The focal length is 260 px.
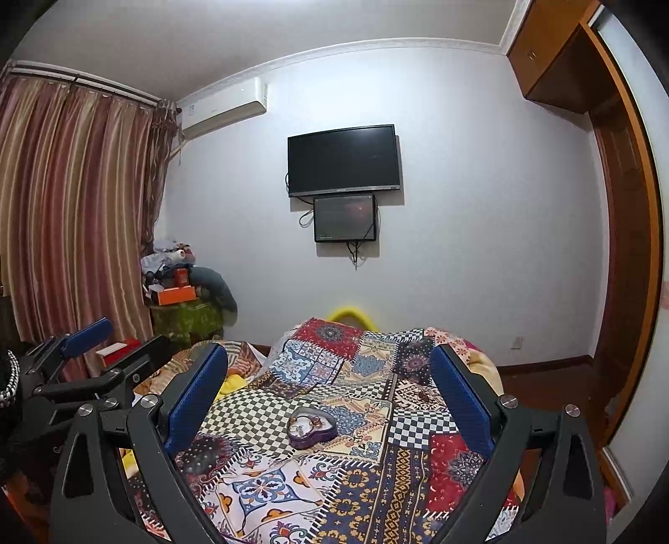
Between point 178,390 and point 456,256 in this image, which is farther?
point 456,256

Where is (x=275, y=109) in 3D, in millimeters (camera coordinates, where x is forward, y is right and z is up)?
(1661, -390, 1286)

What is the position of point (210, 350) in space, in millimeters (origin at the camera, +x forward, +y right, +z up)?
(104, -51, -33)

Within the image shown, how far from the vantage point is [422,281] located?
156.4cm

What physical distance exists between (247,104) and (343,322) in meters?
1.774

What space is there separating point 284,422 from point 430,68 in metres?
2.163

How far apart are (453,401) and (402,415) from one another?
0.476m

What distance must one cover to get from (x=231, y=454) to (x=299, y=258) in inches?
57.90

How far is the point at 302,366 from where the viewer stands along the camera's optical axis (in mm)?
799

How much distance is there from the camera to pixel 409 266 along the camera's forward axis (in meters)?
1.572

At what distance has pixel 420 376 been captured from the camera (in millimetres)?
759

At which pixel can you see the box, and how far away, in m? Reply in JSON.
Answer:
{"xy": [312, 427], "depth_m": 0.455}

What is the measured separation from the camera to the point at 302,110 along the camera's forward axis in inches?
63.17

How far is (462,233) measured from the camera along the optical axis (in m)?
1.444

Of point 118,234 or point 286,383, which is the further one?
point 118,234

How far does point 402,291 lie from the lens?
63.39 inches

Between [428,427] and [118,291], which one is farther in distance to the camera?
[118,291]

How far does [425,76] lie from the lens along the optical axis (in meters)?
1.322
